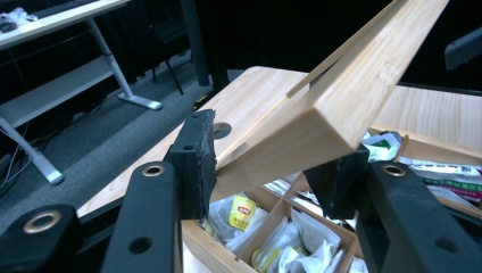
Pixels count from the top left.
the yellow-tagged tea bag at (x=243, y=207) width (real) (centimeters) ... 2.3
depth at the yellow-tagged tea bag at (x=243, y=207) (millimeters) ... 257
